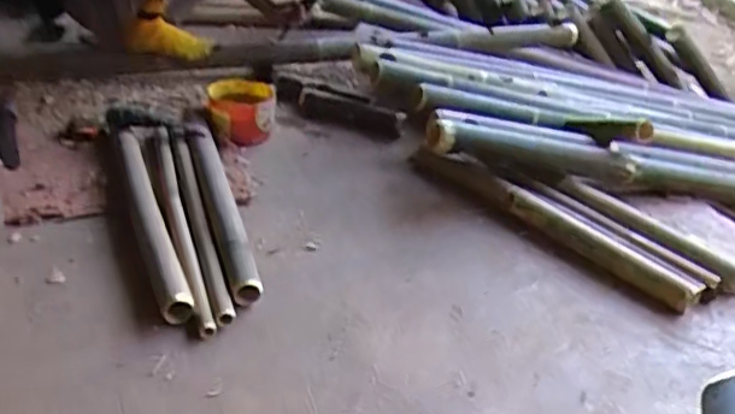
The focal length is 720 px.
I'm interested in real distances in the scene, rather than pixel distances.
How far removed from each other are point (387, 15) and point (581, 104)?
57.2 cm

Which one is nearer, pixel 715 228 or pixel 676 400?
pixel 676 400

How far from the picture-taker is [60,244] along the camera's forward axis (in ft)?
3.80

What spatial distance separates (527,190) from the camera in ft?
4.76

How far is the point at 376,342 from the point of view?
42.44 inches

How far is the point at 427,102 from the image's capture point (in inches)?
59.88

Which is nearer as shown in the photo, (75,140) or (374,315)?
(374,315)

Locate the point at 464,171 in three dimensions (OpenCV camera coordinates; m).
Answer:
(0.194, -0.071, 1.449)

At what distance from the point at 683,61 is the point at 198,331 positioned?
1985mm

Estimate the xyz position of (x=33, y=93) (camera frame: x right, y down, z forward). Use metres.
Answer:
(-0.711, -0.242, 1.540)

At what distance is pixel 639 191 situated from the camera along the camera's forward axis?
61.22 inches

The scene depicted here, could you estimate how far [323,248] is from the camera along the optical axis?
126.8 cm

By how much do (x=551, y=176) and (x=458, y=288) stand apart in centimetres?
40.7

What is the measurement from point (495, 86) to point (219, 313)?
980mm

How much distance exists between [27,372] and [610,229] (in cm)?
102.2

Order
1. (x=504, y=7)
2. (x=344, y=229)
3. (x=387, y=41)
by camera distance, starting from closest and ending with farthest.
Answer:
(x=344, y=229) < (x=387, y=41) < (x=504, y=7)

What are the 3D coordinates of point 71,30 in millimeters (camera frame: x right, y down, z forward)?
(-652, -389, 1596)

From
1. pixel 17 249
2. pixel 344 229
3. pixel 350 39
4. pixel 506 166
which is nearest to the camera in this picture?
pixel 17 249

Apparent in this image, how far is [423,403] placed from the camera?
1019 mm

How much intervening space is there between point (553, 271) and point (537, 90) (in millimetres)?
703

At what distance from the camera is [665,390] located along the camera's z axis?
1.10 meters

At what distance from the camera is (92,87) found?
1525mm
